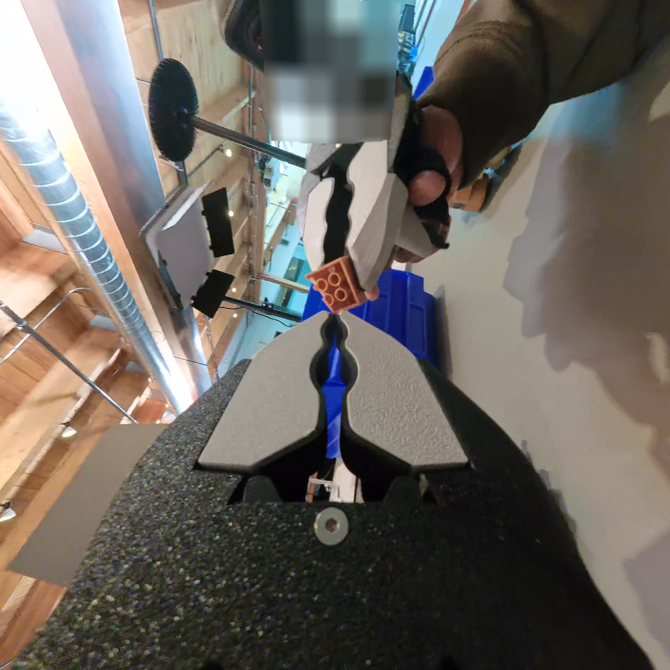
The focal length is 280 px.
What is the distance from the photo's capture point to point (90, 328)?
11.088 feet

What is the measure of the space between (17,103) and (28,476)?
377.6 centimetres

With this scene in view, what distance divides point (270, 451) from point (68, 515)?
0.78 metres

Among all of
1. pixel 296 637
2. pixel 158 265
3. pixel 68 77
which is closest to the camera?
pixel 296 637

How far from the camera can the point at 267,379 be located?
8.7 cm

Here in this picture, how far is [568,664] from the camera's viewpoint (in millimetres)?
36

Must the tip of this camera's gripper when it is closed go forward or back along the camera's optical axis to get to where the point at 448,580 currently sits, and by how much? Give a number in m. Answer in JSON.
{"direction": "back", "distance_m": 0.101}

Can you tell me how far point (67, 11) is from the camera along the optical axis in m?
1.43

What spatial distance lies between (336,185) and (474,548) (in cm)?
17.8

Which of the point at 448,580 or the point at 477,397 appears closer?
the point at 448,580

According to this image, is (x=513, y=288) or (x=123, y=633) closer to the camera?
(x=123, y=633)

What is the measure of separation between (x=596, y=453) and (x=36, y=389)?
424.7cm

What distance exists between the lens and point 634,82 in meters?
0.20

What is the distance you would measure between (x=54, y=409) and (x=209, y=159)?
4.24 meters

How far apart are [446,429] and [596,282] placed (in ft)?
0.61

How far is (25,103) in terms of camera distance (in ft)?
4.51

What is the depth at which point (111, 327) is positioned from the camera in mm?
3394

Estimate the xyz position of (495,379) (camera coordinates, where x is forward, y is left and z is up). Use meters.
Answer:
(0.241, -0.137, -0.038)

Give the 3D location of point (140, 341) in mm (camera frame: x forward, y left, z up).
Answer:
(3097, 2140, -67)

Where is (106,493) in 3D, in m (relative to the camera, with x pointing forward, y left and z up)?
(0.567, 0.461, -0.320)

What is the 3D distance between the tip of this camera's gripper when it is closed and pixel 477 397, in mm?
184

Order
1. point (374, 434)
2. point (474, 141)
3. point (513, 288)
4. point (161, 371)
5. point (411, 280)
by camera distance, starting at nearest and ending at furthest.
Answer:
point (374, 434) < point (474, 141) < point (513, 288) < point (411, 280) < point (161, 371)

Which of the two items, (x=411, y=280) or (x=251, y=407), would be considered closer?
(x=251, y=407)

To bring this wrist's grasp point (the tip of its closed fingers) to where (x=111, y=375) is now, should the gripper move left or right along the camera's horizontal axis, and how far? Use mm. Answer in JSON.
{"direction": "left", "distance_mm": 3193}

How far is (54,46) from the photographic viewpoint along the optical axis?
5.128ft

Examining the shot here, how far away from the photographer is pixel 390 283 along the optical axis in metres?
0.38

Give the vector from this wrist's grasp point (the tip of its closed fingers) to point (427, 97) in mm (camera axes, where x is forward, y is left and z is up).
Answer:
(52, -66, 156)
